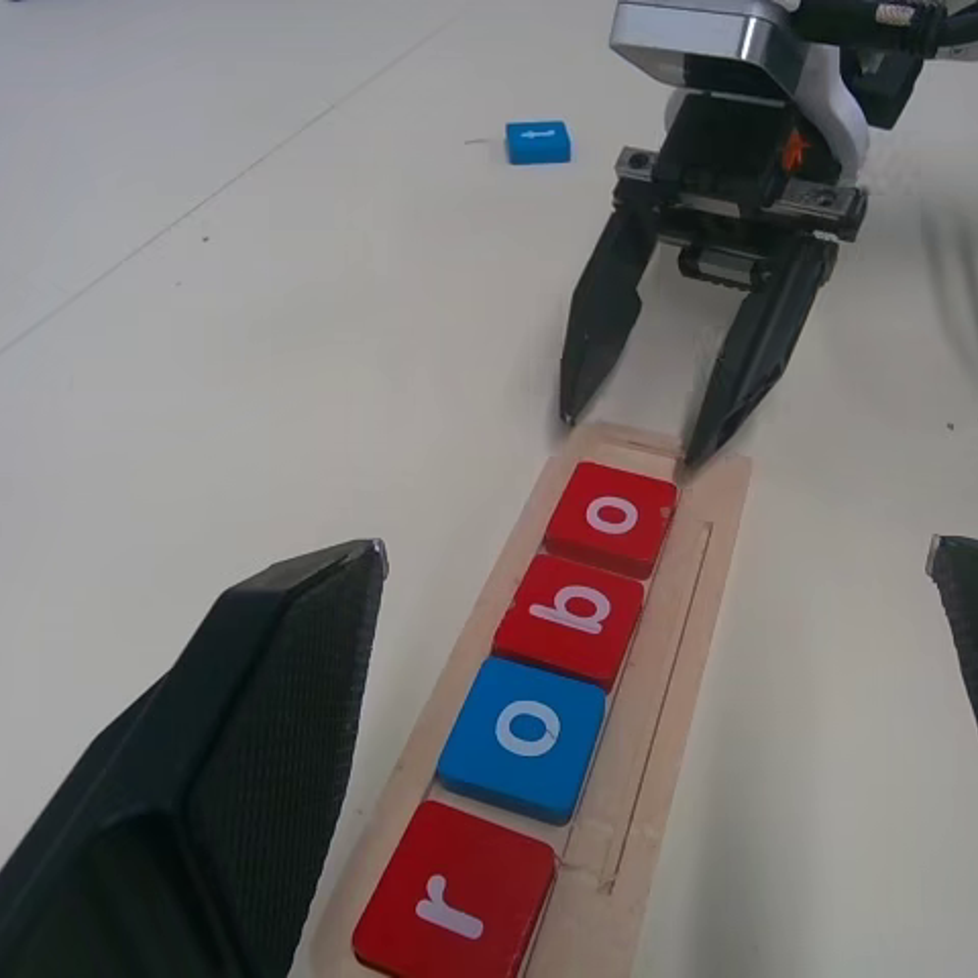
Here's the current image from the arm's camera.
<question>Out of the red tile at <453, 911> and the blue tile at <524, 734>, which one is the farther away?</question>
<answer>Probably the blue tile.</answer>
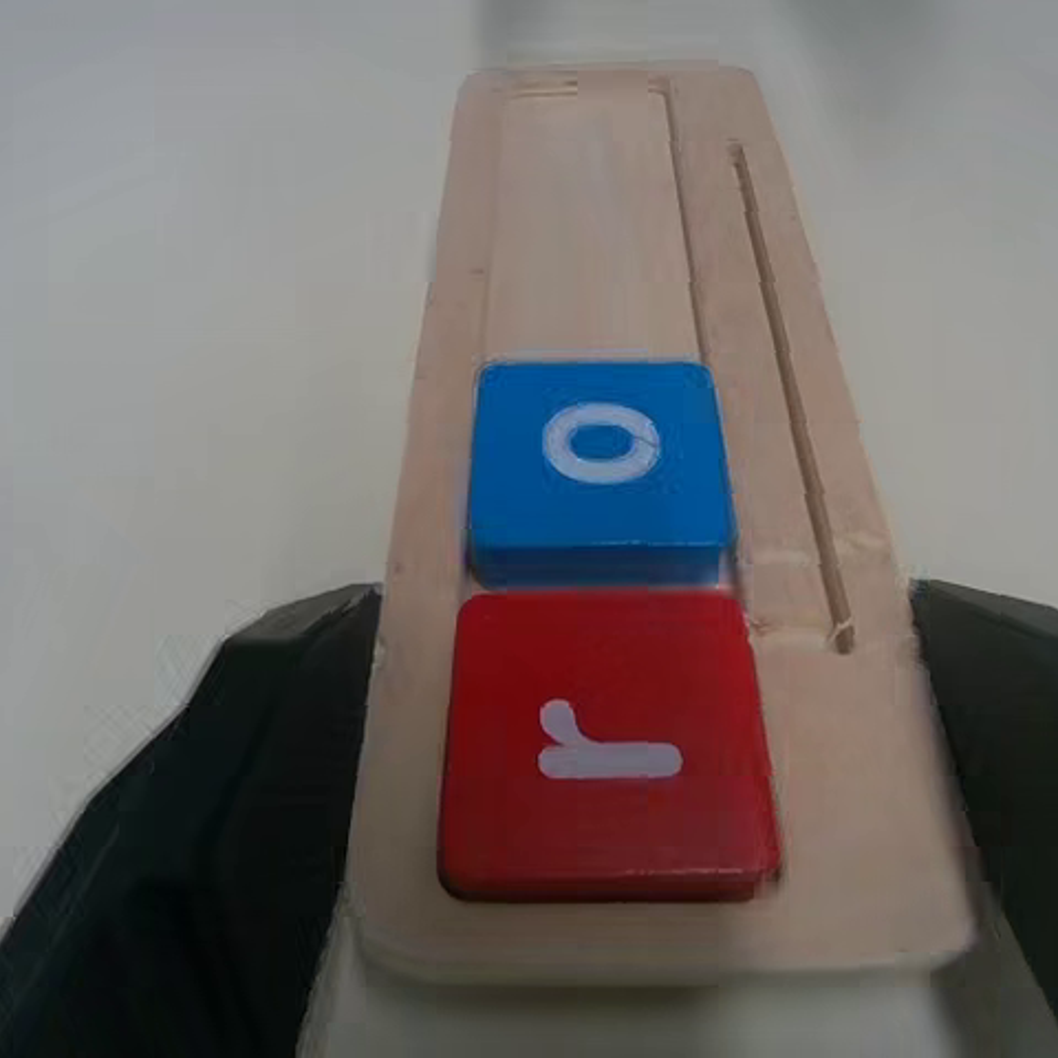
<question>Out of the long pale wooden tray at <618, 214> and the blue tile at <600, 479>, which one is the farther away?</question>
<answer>Probably the long pale wooden tray.</answer>
